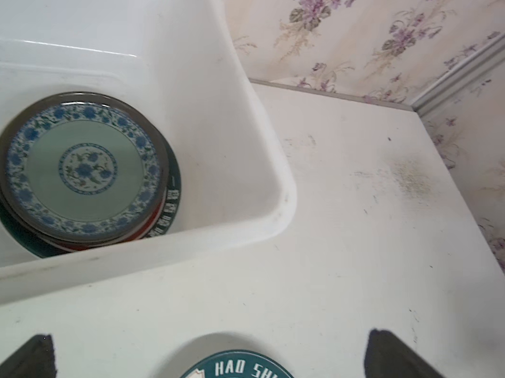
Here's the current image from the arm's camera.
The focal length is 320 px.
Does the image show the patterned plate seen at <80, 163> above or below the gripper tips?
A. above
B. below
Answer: A.
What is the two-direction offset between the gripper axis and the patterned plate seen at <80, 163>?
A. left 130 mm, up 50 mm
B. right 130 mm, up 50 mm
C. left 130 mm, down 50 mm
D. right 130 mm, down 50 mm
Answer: C.
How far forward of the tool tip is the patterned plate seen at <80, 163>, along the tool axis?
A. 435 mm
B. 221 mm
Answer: B.
